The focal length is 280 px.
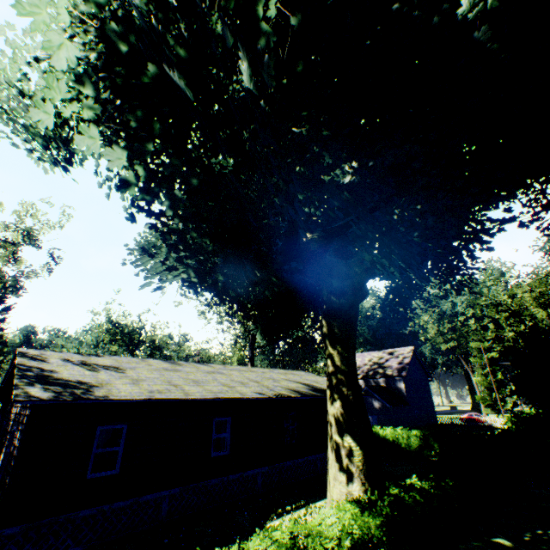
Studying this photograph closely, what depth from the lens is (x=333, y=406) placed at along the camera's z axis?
10867 millimetres

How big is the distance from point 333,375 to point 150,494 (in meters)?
8.45

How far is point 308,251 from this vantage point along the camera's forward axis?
920 cm

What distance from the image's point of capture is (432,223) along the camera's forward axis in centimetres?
691

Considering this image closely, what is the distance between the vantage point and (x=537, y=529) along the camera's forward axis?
9.61 m

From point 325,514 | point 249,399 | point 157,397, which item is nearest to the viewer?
point 325,514

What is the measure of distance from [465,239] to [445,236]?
1135cm

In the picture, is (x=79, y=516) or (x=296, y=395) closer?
(x=79, y=516)

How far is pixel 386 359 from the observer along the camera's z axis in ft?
139

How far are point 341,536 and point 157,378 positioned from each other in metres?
10.2

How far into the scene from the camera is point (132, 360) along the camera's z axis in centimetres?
1562

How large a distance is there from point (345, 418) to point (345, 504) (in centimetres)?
330

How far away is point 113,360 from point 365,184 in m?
15.0

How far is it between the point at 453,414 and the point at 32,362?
278 ft

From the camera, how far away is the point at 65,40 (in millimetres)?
4703

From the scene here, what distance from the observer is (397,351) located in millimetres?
43219

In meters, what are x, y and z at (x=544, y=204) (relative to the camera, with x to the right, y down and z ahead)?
(14.70, -3.82, 15.00)

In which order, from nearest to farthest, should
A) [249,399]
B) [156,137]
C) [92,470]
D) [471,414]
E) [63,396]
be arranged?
1. [156,137]
2. [63,396]
3. [249,399]
4. [92,470]
5. [471,414]

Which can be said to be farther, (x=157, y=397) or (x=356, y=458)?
(x=157, y=397)

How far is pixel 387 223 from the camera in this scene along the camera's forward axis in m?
8.00

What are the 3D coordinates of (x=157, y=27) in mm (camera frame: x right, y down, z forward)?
(-1420, -2990, 3328)

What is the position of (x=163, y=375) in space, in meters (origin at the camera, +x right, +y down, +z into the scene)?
(-5.69, 5.12, 14.05)

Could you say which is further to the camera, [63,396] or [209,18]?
[63,396]
